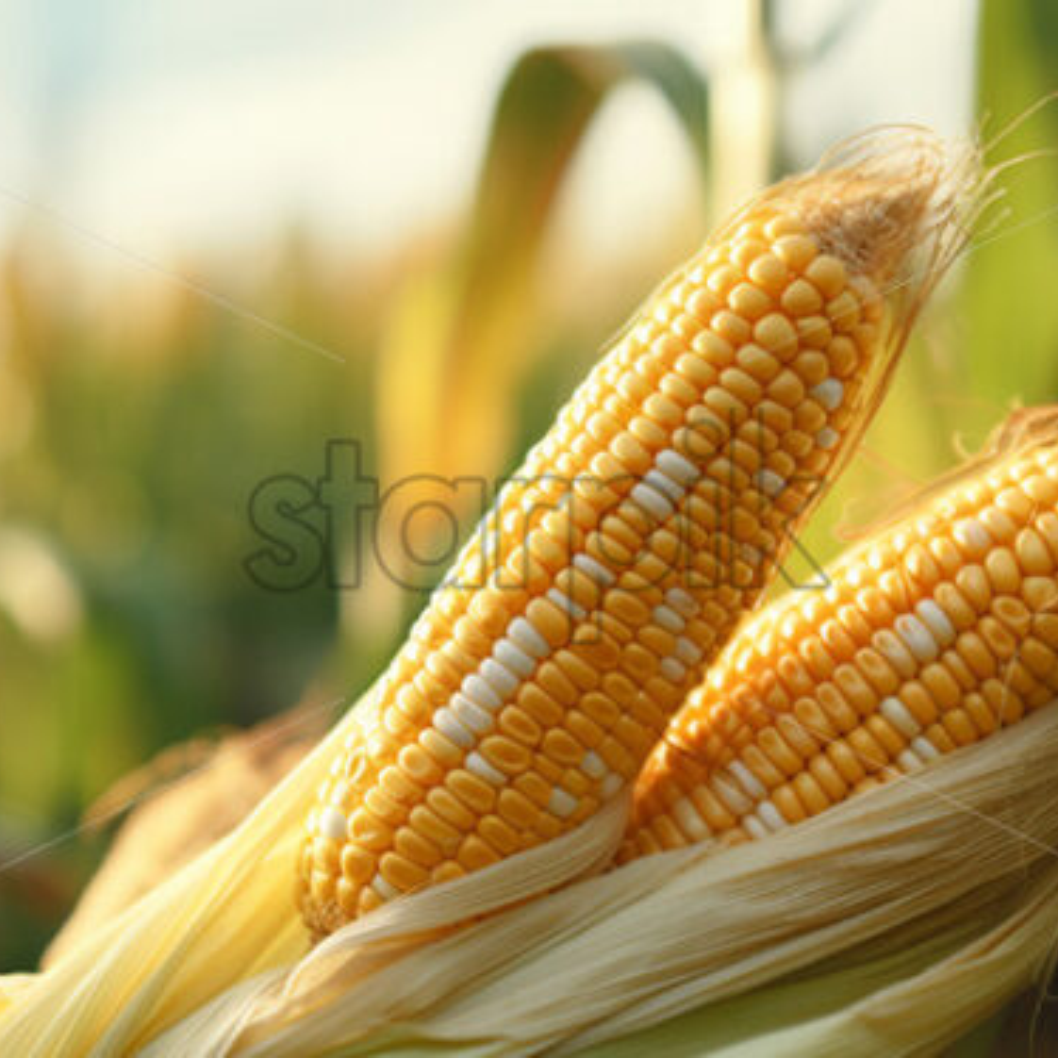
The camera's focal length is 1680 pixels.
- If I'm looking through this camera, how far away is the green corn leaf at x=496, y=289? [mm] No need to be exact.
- about 453 mm
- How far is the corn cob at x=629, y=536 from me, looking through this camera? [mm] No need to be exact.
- about 298 mm
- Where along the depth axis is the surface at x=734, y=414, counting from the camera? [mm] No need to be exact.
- about 296 mm
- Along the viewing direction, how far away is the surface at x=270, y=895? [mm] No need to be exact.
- about 331 mm
